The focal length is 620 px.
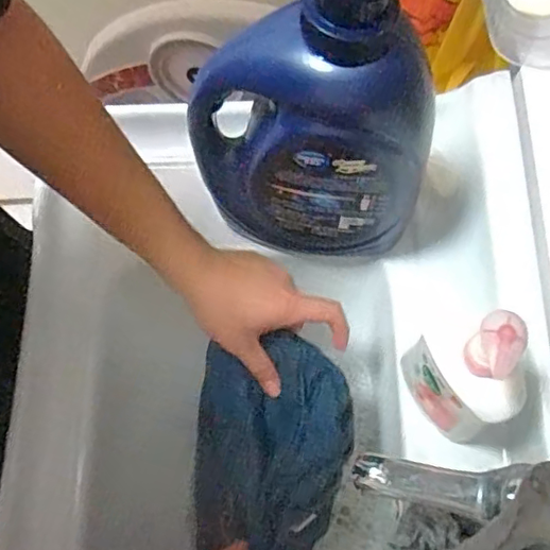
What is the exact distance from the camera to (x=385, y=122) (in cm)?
42.9

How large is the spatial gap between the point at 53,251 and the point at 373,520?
400 millimetres

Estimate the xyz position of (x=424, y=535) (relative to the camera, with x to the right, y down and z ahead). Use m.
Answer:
(0.125, 0.218, 0.501)

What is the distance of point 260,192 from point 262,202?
0.015 meters

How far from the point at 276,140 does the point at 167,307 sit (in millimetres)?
213

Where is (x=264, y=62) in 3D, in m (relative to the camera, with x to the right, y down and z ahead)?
(-0.006, -0.143, 0.430)

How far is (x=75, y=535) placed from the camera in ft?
1.771

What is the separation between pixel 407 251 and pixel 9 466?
1.363 ft

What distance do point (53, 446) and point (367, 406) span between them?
0.310 metres

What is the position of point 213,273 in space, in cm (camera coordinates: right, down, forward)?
(-4.7, 0.0, 49.5)

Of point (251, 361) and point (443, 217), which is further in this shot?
point (443, 217)

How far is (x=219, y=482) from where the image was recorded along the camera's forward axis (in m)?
0.523

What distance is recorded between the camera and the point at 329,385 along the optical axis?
54.2cm

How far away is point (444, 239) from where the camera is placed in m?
0.601

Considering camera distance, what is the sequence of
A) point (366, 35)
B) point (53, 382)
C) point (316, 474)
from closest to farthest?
1. point (366, 35)
2. point (316, 474)
3. point (53, 382)

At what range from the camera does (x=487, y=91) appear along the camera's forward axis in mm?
604

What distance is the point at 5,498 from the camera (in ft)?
1.771

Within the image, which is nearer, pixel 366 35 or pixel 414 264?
pixel 366 35

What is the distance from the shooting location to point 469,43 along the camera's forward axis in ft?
2.053

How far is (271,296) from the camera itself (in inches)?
20.02

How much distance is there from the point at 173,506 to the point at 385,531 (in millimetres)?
208

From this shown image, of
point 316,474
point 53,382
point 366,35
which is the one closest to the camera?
point 366,35

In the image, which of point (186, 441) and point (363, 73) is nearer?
point (363, 73)
